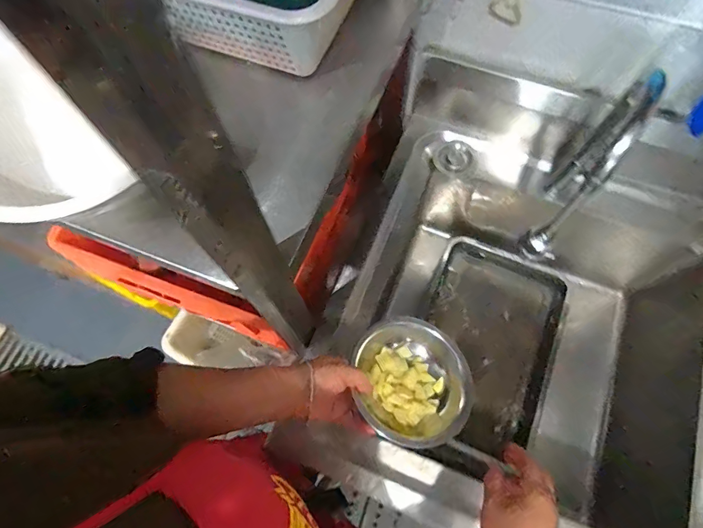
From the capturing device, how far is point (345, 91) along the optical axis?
623mm

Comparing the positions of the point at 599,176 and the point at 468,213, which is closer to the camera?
the point at 599,176

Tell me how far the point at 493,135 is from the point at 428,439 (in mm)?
595

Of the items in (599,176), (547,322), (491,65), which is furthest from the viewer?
(547,322)

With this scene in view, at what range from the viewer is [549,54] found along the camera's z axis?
65.8 centimetres

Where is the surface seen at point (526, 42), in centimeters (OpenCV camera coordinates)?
(28.5, -36.0, 65.1)

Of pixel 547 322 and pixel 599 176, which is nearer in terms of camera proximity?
pixel 599 176

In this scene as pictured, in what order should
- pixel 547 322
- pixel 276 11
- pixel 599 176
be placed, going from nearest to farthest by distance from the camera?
pixel 276 11
pixel 599 176
pixel 547 322

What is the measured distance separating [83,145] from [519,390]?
0.87 metres

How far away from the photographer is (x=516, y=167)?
0.83m

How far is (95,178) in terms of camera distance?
0.53m

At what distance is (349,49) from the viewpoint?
1.909 feet

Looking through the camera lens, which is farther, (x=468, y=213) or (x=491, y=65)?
(x=468, y=213)

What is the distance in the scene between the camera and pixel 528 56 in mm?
672

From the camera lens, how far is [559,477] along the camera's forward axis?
76.0 cm

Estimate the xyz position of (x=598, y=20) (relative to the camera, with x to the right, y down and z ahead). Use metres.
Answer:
(0.362, -0.358, 0.588)

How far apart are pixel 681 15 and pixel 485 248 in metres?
0.50

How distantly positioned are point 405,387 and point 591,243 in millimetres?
566

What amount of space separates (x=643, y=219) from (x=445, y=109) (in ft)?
1.44

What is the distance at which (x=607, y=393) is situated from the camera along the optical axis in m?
0.83

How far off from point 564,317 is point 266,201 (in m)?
0.69

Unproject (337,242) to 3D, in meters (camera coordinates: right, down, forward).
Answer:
(-0.029, -0.044, 0.820)

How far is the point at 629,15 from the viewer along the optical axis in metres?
0.57
